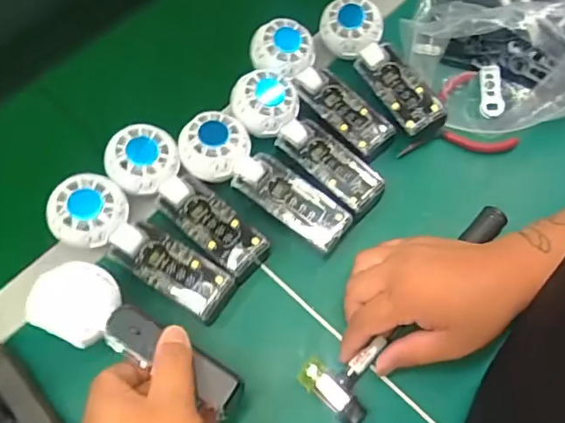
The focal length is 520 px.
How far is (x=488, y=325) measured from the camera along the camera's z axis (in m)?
0.378

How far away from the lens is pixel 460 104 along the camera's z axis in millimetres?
525

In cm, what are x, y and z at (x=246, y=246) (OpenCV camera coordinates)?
(-3.1, 3.0, 45.7)

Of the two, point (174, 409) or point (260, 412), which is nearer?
point (174, 409)

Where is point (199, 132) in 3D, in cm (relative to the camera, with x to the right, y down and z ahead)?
(-7.3, -7.0, 46.9)

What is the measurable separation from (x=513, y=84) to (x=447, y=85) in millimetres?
68

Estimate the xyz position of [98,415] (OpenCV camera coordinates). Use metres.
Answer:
(-0.110, 0.123, 0.322)

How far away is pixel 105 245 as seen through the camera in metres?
0.467

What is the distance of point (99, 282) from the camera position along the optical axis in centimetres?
40.3

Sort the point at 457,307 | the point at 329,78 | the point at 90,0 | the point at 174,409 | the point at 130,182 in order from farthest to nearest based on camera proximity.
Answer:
the point at 90,0
the point at 329,78
the point at 130,182
the point at 457,307
the point at 174,409

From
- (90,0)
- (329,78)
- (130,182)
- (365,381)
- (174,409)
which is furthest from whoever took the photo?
(90,0)

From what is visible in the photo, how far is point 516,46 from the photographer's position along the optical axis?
552 mm

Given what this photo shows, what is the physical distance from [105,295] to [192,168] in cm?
13.8

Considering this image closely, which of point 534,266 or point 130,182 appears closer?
point 534,266

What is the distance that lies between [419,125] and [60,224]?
331 mm

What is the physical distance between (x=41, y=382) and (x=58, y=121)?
25.9cm

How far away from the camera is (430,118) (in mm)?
490

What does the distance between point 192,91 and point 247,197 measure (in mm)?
467

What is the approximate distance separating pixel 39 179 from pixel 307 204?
28.9 cm

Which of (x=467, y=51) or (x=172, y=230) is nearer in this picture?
(x=172, y=230)

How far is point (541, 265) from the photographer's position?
381 millimetres

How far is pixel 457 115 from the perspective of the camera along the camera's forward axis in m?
0.516

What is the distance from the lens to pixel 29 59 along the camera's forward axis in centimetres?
120.0
